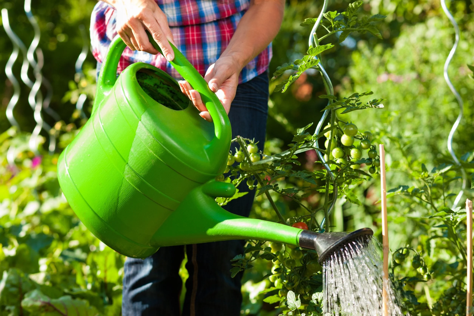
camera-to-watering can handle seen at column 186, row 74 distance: 1.3m
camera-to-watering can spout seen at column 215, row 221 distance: 1.2m
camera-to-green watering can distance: 1.2m
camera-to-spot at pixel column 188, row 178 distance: 1.2m
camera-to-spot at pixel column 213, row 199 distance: 1.2m
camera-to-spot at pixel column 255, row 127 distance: 1.5m
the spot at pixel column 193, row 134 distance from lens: 1.2m
